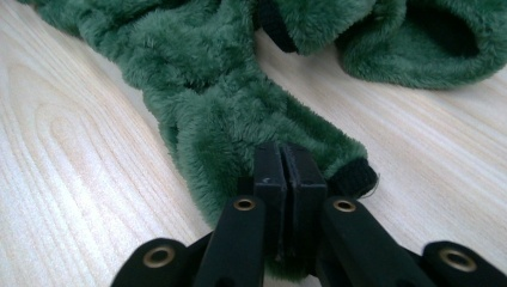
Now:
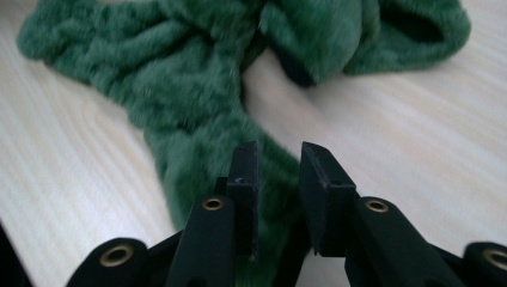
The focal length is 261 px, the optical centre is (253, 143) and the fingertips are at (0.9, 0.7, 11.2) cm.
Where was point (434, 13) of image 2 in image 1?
[473, 12]
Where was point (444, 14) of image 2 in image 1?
[485, 17]
